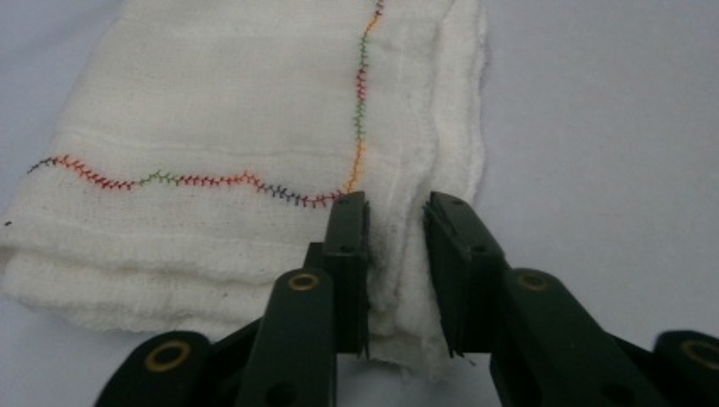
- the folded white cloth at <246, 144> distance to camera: 10 cm
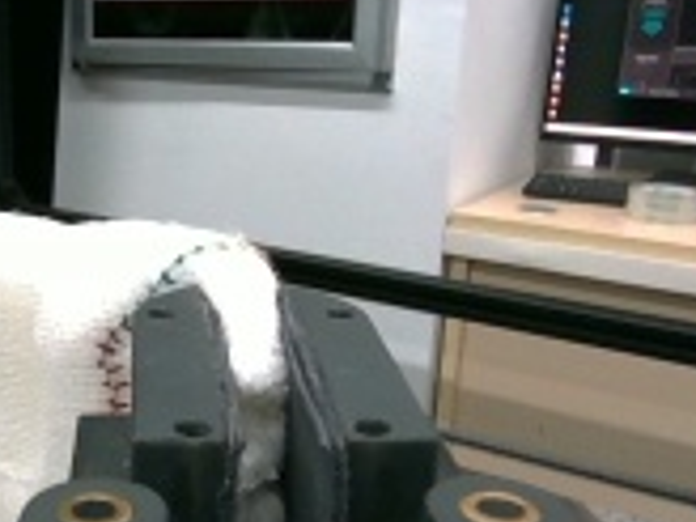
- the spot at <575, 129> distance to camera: 179 cm
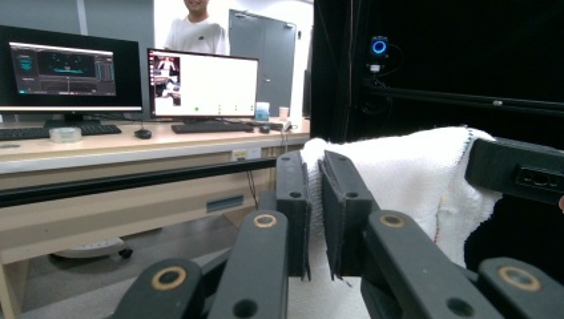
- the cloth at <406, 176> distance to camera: 14 cm
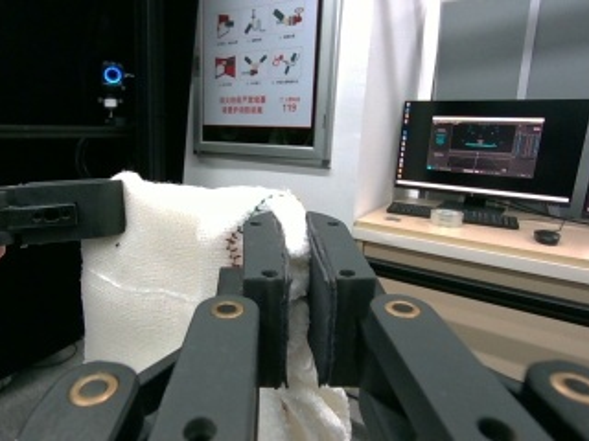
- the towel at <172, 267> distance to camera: 16 cm
